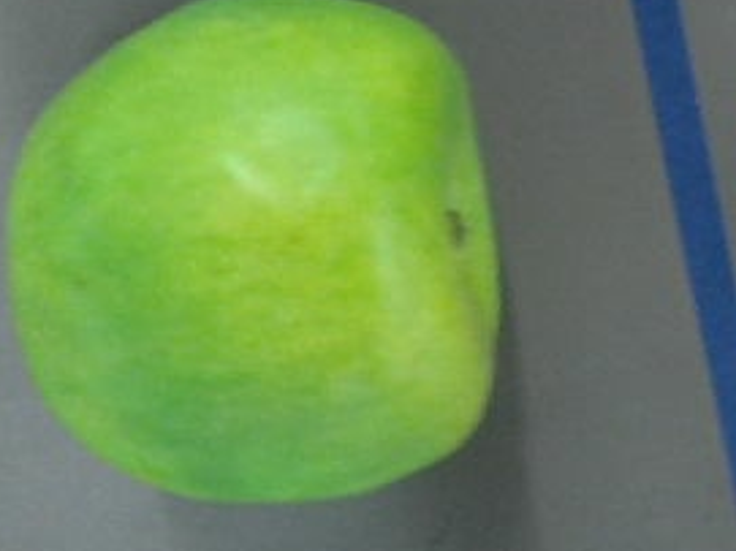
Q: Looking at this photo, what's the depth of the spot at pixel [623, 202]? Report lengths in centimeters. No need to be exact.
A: 25 cm
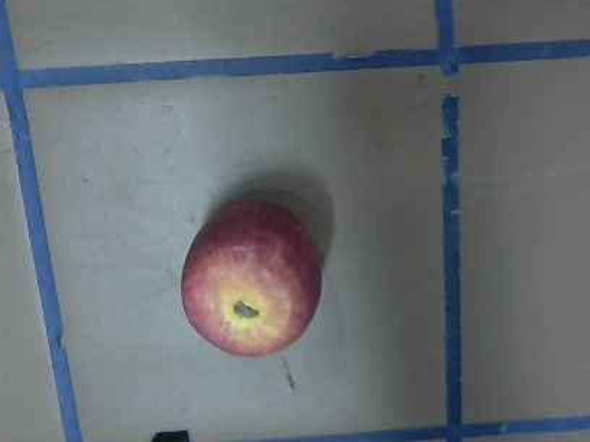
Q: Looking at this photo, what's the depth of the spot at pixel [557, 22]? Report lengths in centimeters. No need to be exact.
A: 35 cm
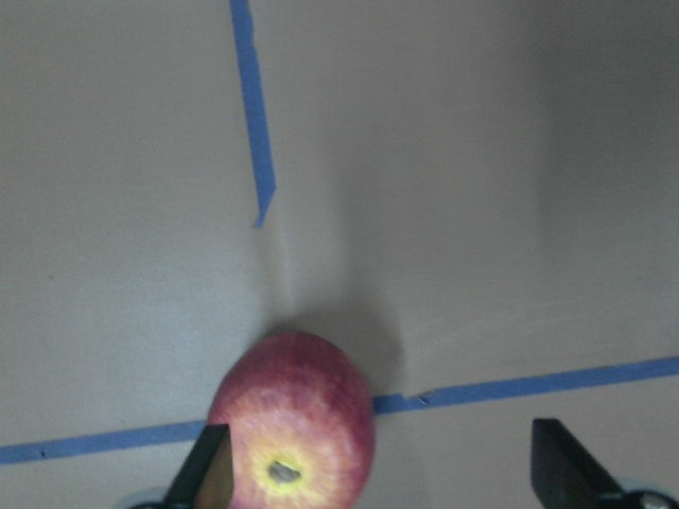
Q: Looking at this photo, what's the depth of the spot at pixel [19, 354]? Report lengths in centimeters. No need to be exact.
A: 25 cm
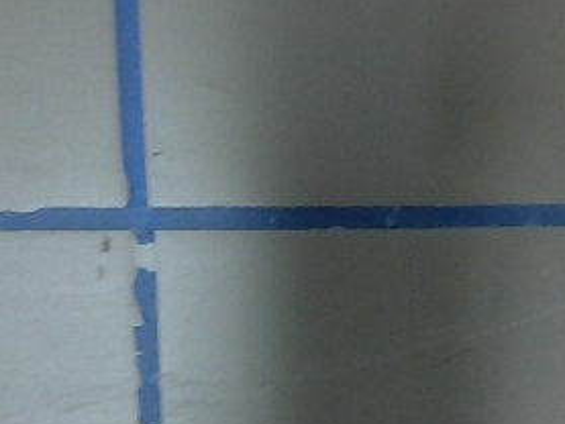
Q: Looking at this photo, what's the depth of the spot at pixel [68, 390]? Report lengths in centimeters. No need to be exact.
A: 42 cm
